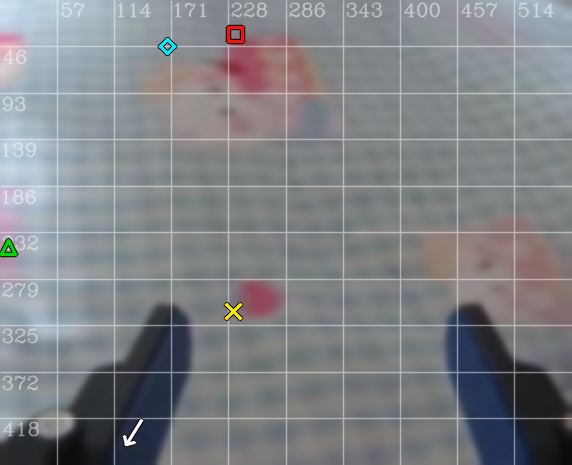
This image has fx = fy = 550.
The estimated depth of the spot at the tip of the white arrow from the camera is 8 centimeters.
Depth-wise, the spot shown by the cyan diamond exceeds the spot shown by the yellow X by 21 centimeters.
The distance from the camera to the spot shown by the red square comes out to 67 centimeters.
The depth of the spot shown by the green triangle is 42 centimeters.
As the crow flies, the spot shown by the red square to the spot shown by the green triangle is 40 centimeters.
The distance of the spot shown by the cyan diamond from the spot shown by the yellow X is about 37 centimeters.
